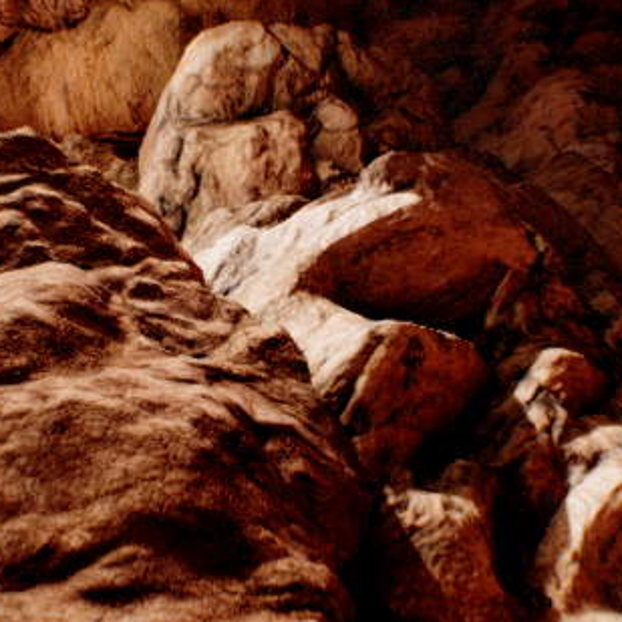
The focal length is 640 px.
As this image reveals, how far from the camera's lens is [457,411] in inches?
513

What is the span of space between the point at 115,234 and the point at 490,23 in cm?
2800

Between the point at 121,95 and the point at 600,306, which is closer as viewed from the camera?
the point at 600,306

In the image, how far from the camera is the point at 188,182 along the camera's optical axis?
23.6m

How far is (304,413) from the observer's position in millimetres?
11249

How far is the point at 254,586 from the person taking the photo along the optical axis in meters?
7.94

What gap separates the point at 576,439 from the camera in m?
12.2

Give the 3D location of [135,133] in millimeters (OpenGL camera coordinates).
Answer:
(-9273, 9326, -32494)

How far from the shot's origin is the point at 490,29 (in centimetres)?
3455

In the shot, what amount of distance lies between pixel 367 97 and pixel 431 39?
8.42 m

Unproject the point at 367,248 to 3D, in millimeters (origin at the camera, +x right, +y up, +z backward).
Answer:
(1100, 1340, -13751)

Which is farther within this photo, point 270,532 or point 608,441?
point 608,441

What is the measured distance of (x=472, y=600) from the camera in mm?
10548

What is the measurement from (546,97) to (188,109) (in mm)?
14823

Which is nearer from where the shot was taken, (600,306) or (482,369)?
(482,369)

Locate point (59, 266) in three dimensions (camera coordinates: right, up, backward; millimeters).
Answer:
(-4987, 884, -12120)

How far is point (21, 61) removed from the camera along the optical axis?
28.7 meters

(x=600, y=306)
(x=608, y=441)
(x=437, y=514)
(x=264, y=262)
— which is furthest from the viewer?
(x=600, y=306)

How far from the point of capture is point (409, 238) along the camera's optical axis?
45.0ft

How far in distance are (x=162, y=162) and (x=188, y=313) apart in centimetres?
1227

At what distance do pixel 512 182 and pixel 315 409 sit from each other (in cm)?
1858

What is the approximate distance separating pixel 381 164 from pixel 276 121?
1064cm

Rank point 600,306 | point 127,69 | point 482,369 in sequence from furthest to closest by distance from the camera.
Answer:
point 127,69
point 600,306
point 482,369
